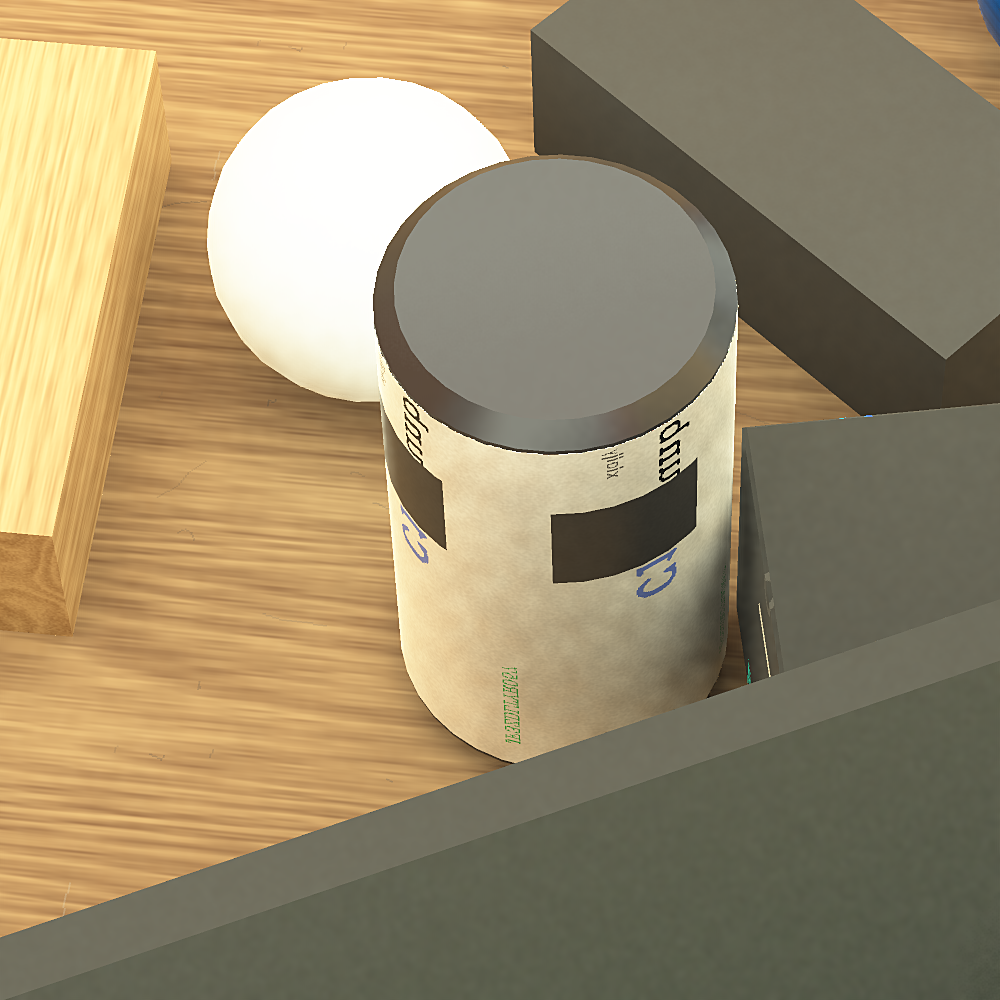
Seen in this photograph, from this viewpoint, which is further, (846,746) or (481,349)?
(481,349)

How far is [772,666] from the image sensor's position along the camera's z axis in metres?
0.836

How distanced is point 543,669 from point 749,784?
5.90 inches

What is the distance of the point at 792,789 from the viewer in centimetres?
71.1

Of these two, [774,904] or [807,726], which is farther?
[774,904]

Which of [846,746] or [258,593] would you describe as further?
[258,593]

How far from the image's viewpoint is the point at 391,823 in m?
0.688

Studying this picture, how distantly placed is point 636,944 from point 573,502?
0.324 feet

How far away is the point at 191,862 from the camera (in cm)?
87.8

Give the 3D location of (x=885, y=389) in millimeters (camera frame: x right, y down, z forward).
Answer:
(79, -23, 916)

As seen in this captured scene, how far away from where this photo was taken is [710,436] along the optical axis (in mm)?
810

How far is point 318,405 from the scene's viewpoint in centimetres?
93.7

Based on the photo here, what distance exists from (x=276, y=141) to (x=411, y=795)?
5.29 inches

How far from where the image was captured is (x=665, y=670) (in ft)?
2.831

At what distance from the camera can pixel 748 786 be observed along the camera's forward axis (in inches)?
27.74

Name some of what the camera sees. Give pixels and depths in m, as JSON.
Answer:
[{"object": "ball", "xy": [330, 219], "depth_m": 0.886}]

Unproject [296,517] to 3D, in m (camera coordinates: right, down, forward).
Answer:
(-0.042, 0.004, 0.922)

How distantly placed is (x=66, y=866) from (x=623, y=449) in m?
0.161
